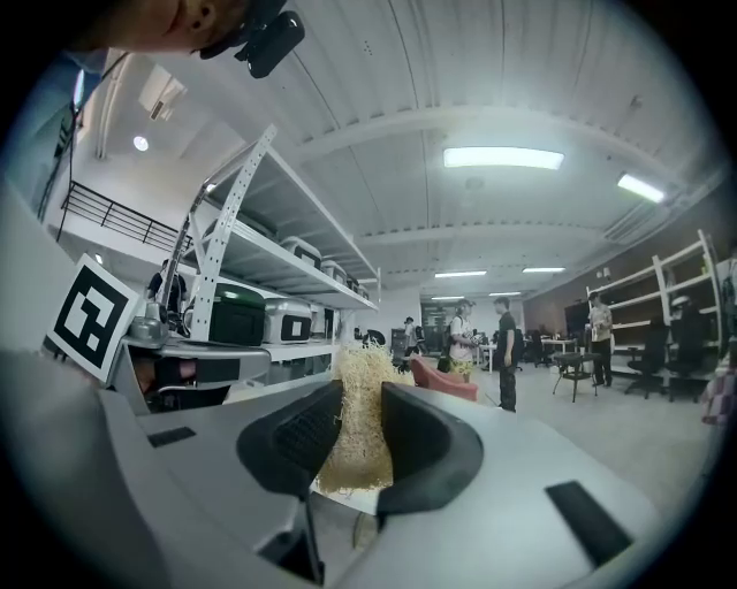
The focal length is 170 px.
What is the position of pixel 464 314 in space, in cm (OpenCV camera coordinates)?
(138.1, 22.6, 220.4)

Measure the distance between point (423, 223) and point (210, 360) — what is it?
10.175ft

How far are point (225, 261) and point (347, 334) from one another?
1.81 meters

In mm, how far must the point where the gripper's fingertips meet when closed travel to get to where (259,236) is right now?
675

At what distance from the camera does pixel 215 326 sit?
53.5 centimetres

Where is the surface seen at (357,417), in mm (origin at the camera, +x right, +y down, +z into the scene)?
(-5, 78, 102)

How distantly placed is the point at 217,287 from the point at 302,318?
51.3 centimetres

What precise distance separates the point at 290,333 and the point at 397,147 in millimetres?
1962

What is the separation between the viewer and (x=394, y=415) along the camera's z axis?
3.72 inches

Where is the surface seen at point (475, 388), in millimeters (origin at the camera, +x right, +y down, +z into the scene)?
(1099, 897, 1449)

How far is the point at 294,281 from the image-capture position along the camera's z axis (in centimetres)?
111.5

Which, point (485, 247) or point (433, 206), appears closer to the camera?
point (433, 206)

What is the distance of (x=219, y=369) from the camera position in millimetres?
115

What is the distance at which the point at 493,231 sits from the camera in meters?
2.43

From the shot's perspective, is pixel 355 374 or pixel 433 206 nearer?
pixel 355 374

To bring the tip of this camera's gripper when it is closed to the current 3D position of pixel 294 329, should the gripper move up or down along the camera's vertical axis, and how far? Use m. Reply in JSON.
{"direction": "down", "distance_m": 0.126}

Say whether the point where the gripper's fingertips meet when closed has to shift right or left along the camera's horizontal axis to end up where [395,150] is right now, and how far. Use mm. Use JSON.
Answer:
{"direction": "right", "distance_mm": 327}

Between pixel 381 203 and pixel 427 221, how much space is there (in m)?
0.86

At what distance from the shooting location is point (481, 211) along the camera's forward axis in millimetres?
2193

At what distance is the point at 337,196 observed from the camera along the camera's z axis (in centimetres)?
216.5

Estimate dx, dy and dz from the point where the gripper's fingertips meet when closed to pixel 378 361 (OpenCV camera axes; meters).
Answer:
(0.016, -0.009, 0.009)

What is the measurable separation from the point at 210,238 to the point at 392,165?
6.304ft

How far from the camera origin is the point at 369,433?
3.97 inches

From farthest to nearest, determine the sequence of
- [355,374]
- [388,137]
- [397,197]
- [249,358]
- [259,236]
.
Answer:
1. [397,197]
2. [388,137]
3. [259,236]
4. [249,358]
5. [355,374]

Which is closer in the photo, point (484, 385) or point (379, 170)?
point (379, 170)

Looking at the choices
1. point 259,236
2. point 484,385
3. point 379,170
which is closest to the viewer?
point 259,236

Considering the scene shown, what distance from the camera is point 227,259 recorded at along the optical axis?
0.73 m
